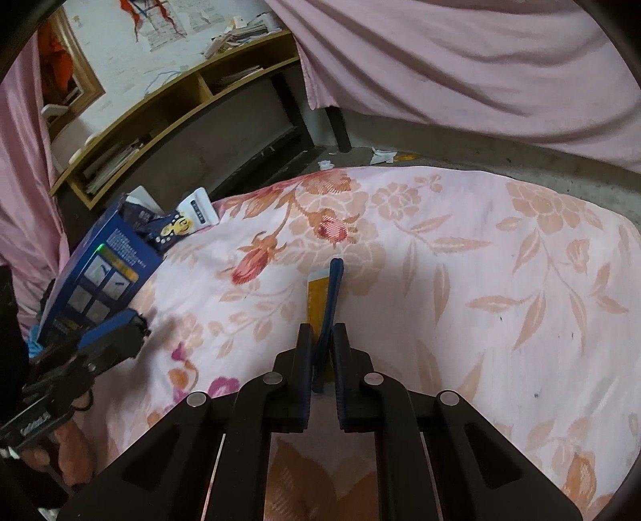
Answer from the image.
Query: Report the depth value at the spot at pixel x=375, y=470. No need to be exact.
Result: 0.07 m.
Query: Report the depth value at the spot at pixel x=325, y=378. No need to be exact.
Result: 0.11 m.
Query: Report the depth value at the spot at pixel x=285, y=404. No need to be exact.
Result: 0.07 m.
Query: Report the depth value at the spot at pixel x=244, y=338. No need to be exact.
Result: 0.13 m.
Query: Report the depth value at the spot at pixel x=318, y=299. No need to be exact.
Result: 0.14 m.
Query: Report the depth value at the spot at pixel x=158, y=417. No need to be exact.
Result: 0.10 m.
